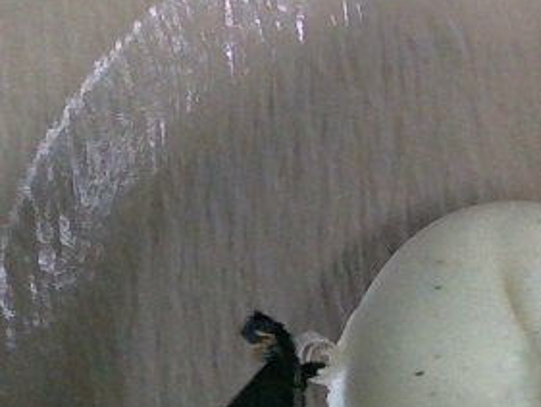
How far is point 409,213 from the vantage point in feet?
0.453

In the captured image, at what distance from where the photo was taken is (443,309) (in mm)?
93

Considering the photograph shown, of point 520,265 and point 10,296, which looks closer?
point 520,265

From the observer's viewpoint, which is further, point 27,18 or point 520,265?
point 27,18

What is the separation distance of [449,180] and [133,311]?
6.5 centimetres

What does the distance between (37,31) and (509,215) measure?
0.100 m

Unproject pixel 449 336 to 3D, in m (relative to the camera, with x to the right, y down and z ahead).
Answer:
(0.022, 0.016, 0.091)

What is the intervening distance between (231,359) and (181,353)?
10 mm

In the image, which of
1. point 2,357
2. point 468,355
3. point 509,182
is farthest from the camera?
point 2,357

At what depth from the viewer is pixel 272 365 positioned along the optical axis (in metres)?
0.085

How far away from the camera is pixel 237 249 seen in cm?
14.9

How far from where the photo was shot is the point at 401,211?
139 millimetres

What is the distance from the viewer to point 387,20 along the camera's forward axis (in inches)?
5.72

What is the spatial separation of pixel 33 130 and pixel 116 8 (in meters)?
0.029

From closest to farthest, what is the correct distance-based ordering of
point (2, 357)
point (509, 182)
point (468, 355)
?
point (468, 355) → point (509, 182) → point (2, 357)

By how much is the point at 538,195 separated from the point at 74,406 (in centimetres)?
9.3

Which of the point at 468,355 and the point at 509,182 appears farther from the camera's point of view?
the point at 509,182

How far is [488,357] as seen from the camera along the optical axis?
0.289ft

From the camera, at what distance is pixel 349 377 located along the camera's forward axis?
9.9 cm

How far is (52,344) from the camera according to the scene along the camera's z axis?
6.01 inches

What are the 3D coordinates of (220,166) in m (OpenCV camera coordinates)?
(-0.009, -0.007, 0.154)

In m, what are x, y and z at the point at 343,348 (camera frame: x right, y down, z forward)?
(0.010, 0.020, 0.105)

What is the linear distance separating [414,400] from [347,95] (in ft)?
0.237
